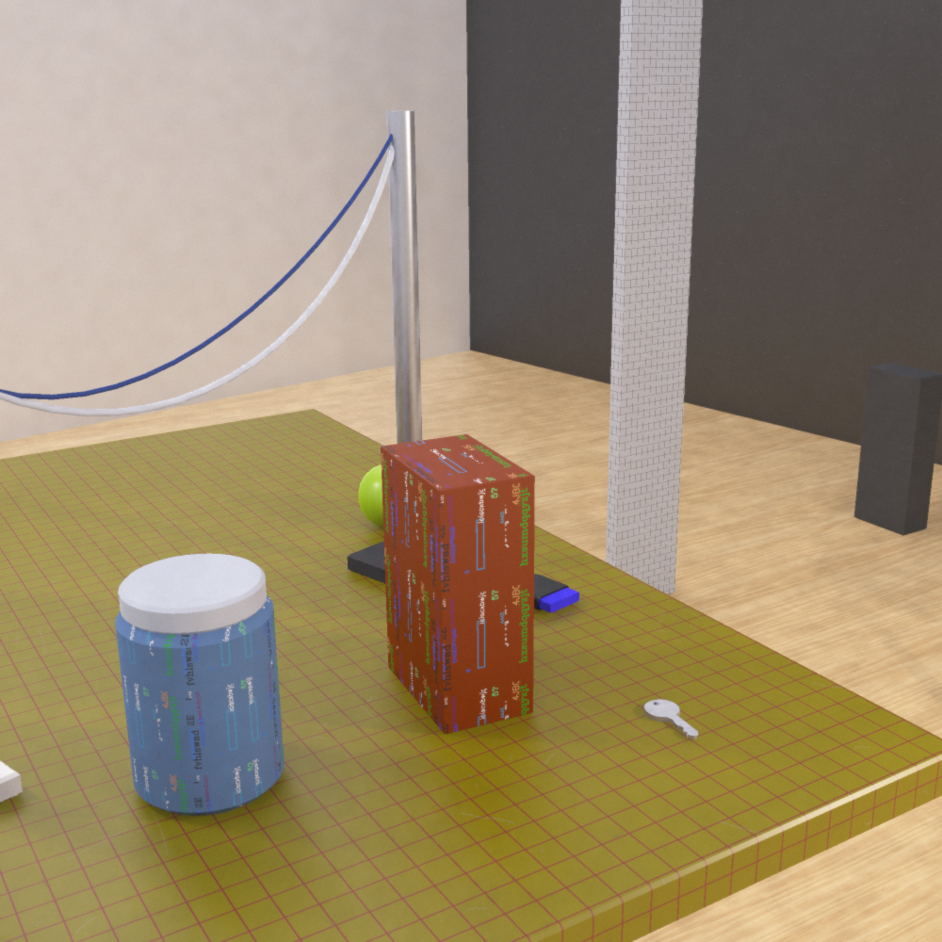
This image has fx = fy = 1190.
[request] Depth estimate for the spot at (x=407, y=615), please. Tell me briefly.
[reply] Somewhere near 75.9 centimeters.
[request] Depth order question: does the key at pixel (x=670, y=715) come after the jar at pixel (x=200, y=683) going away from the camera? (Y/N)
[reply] Y
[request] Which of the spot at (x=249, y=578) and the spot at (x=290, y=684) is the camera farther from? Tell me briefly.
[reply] Farther: the spot at (x=290, y=684)
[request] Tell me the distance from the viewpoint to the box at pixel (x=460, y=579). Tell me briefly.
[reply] About 70.1 centimeters from the camera.
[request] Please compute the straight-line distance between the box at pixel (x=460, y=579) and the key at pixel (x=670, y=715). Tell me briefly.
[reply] Best guess: 16.3 centimeters.
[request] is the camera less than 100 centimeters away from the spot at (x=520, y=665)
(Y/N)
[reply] Y
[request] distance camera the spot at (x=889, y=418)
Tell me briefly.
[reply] Roughly 276.9 centimeters from the viewpoint.
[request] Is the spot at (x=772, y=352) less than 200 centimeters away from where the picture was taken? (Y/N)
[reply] N
